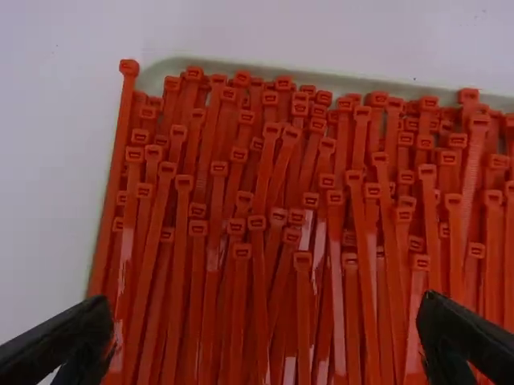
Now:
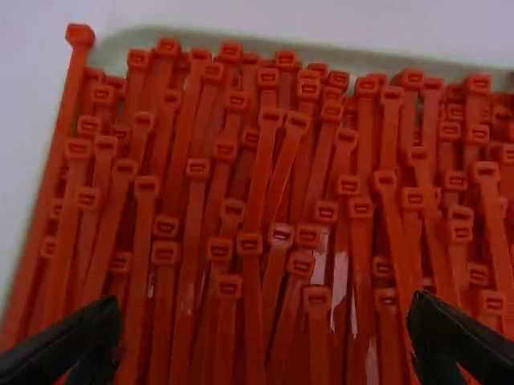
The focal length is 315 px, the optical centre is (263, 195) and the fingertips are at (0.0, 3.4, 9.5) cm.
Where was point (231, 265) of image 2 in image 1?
[244, 236]
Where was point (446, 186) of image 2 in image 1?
[399, 181]
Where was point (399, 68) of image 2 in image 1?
[370, 89]
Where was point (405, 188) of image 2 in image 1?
[367, 184]
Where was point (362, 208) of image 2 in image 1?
[336, 198]
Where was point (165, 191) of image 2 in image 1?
[195, 184]
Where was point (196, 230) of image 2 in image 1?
[218, 212]
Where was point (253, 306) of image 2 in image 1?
[259, 266]
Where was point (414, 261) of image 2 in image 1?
[371, 235]
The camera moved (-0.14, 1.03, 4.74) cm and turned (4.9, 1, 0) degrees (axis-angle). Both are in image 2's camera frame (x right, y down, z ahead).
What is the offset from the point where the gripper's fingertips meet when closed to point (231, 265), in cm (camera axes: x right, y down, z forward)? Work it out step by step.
Match in image 1: (244, 236)
Lens distortion: small
Corrected for the turn = (244, 236) rotated by (-4.9, -1, 0) degrees = (238, 264)
Shift in x = 238 - 231 = 7 px, too small to triangulate
Depth by eye: about 11.1 cm
Right of the camera = (x - centre x) * depth / focal length = (231 - 263) * 11.1 / 315 = -1.1 cm
Down from the camera = (y - centre y) * depth / focal length = (265 - 195) * 11.1 / 315 = 2.5 cm
From the fingertips = (right, down, depth) - fingertips = (-1.1, 2.5, 11.1) - (0.0, 3.4, 9.5) = (-1.1, -0.9, 1.6) cm
If I closed now, would that point be between the fingertips? no
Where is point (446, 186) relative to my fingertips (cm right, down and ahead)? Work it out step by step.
Match in image 1: (399, 181)
Lens distortion: small
Corrected for the turn = (399, 181) rotated by (-4.9, -1, 0) degrees = (393, 208)
Shift in x = 393 - 446 = -53 px
Pixels from centre = 393 - 263 = 130 px
Depth = (focal length * move right - pixels from centre * move ahead) / shift = (315 * (-0.14) - 130 * 4.74) / (-53) = (-44.1 - 616.2) / (-53) = -660.3 / (-53) = 12.5 cm
Right of the camera = (x - centre x) * depth / focal length = (446 - 263) * 12.5 / 315 = 7.3 cm
Down from the camera = (y - centre y) * depth / focal length = (186 - 195) * 12.5 / 315 = -0.4 cm
From the fingertips = (right, down, depth) - fingertips = (7.3, -0.4, 12.5) - (0.0, 3.4, 9.5) = (7.3, -3.8, 3.0) cm
If I closed now, would that point be between the fingertips? no
